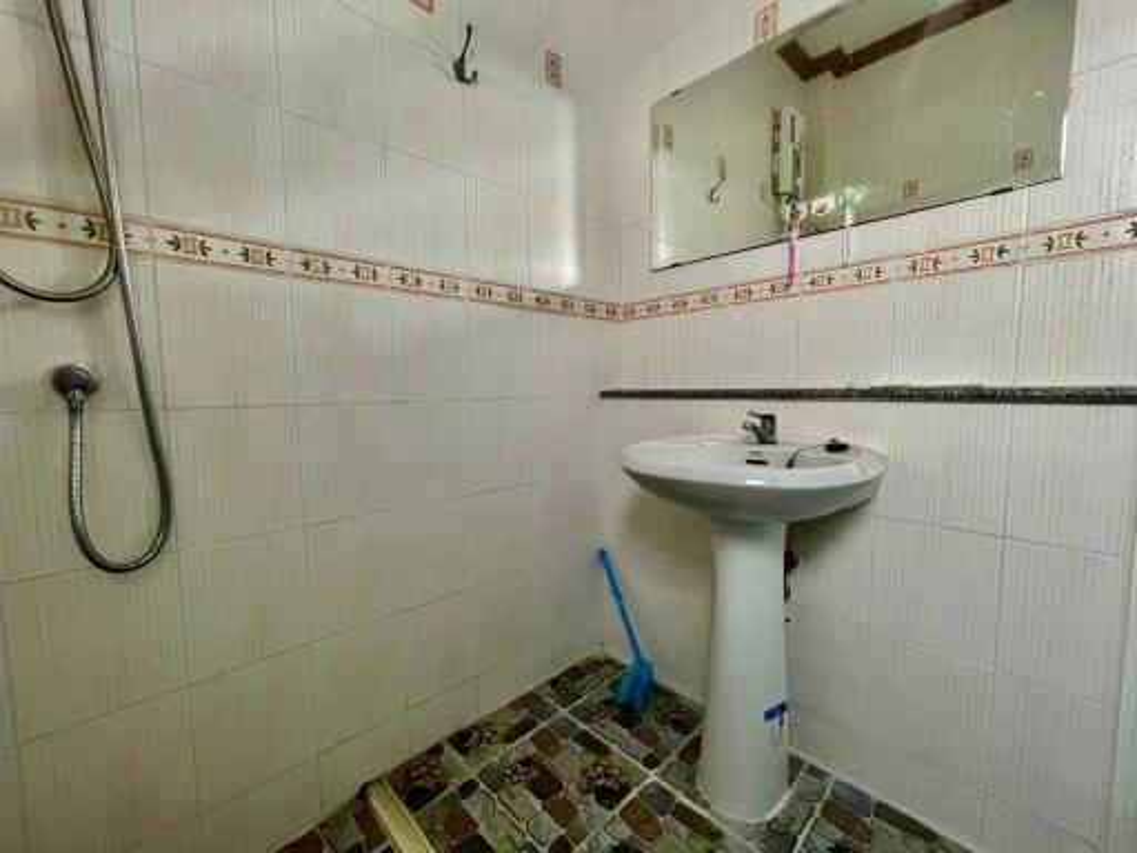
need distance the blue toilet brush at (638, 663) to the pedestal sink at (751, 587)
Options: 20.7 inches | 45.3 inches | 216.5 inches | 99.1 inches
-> 20.7 inches
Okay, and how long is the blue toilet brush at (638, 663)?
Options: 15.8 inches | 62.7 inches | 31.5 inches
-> 15.8 inches
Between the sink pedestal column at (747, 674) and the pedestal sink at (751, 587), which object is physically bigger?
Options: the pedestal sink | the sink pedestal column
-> the pedestal sink
